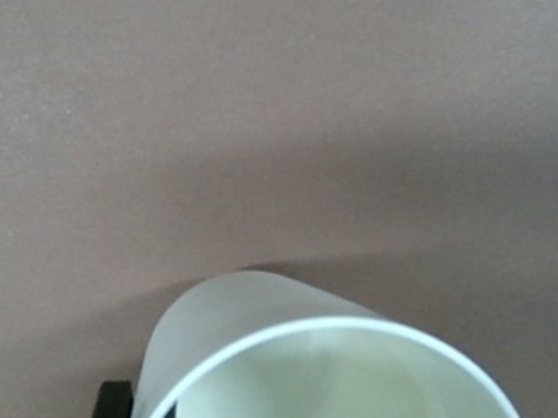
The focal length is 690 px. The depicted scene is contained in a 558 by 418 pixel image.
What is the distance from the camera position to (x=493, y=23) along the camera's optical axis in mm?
208

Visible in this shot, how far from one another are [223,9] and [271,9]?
0.046 feet

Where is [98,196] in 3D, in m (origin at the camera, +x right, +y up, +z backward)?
(-0.054, 0.004, -0.199)

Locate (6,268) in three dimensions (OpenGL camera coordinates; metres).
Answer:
(-0.082, -0.018, -0.198)

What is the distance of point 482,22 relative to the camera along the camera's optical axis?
208mm

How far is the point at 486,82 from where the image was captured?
0.687 feet

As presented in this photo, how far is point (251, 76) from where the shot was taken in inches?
7.92

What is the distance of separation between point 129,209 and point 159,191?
0.01m

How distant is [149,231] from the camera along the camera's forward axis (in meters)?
0.20

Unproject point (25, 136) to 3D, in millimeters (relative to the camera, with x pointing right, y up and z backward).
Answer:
(-75, 22, -195)

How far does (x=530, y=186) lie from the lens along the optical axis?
0.21 metres

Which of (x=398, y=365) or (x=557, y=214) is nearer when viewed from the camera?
(x=398, y=365)

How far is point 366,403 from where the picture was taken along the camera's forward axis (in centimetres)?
19.5

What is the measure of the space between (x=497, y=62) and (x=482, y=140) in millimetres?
23

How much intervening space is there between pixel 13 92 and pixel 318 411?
130 millimetres

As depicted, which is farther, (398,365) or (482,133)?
(482,133)

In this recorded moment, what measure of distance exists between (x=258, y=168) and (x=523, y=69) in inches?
3.24

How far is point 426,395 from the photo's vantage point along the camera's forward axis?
176mm

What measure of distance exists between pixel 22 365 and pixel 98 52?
0.321 feet

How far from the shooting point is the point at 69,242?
199 millimetres
